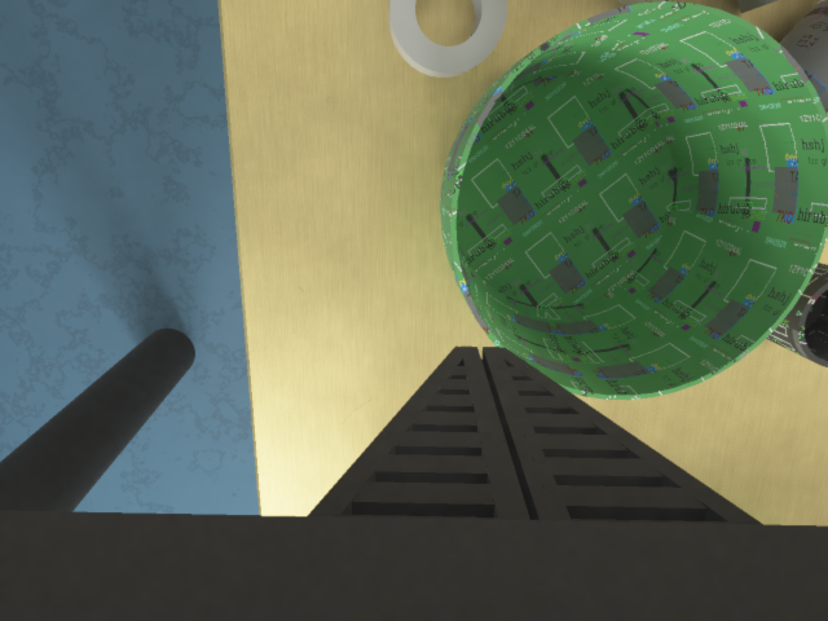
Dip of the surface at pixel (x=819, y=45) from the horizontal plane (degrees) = 43
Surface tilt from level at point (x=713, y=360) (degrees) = 90
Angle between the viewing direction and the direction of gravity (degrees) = 16
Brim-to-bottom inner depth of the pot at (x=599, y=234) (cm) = 10.0
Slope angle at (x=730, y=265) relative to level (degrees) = 85
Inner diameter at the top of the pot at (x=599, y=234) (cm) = 14.7
